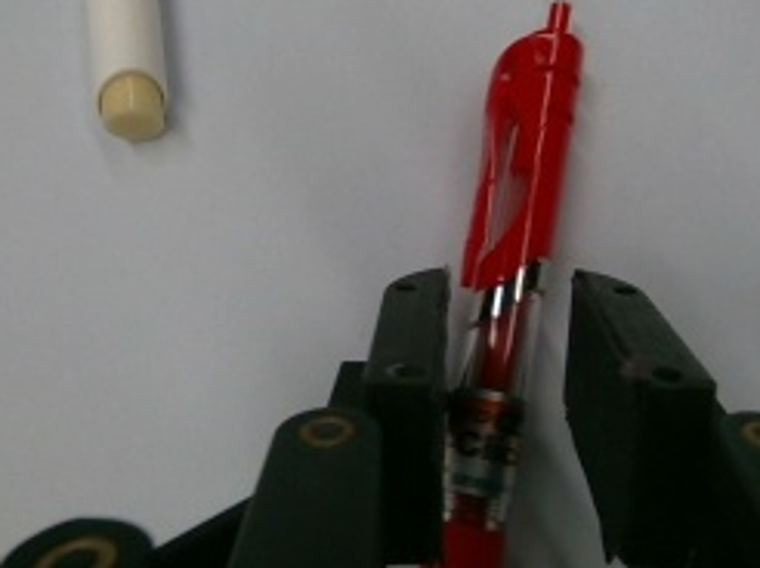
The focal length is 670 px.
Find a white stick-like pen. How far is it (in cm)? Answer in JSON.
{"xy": [131, 84], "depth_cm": 12.0}
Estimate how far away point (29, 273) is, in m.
0.120
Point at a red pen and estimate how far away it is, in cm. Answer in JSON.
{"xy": [536, 72], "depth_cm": 12.0}
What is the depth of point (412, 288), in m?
0.089
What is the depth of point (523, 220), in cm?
10.6
